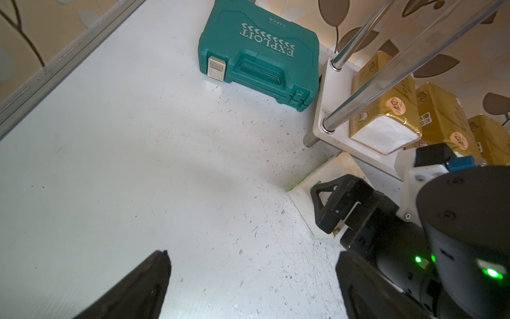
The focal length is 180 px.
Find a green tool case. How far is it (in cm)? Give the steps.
Pixel: (259, 51)
Edges: (204, 29), (318, 73)
Apparent span = √((318 − 204)² + (73 − 29)²) = 122 px
Physical span ≈ 23.5 cm
Distance from the camera = focal length × physical span / apparent span = 180 × 23.5 / 122 = 34.7 cm
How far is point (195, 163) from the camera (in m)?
0.293
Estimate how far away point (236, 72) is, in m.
0.333
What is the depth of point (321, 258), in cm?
30.6
